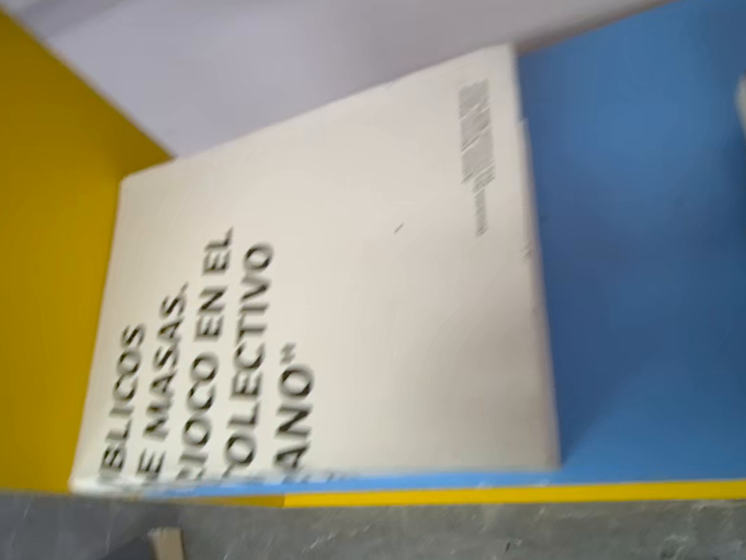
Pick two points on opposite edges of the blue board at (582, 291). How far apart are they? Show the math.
Real span ≈ 19.6 cm
Edges: (575, 38), (588, 483)
Span in the image = √((588 - 575)² + (483 - 38)²) = 445 px
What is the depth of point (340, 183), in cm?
20.3
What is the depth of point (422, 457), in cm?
15.9
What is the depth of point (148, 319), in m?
0.230
